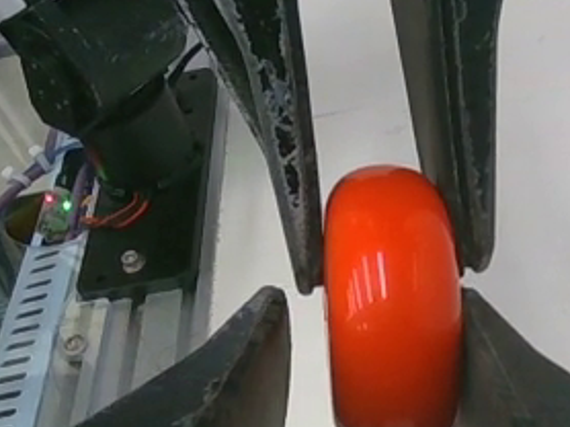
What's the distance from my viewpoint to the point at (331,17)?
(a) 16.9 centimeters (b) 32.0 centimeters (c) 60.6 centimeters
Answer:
(c) 60.6 centimeters
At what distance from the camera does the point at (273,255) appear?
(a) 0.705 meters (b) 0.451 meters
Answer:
(b) 0.451 meters
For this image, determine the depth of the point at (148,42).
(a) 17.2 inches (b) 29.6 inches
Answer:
(a) 17.2 inches
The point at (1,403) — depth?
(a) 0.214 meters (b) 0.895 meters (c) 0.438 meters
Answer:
(c) 0.438 meters
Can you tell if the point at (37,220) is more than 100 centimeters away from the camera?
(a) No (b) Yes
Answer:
(a) No
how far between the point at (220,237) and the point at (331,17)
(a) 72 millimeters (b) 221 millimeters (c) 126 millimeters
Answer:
(b) 221 millimeters
